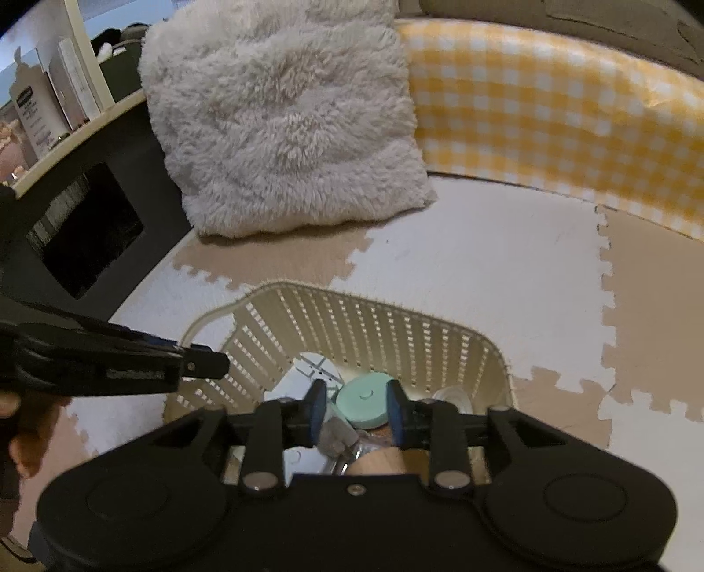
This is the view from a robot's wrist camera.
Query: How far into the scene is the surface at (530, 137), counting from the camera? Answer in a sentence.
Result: Its depth is about 346 mm.
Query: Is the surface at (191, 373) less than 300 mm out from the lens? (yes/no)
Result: yes
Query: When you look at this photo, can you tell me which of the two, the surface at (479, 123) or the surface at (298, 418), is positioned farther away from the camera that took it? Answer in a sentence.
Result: The surface at (479, 123) lies farther out.
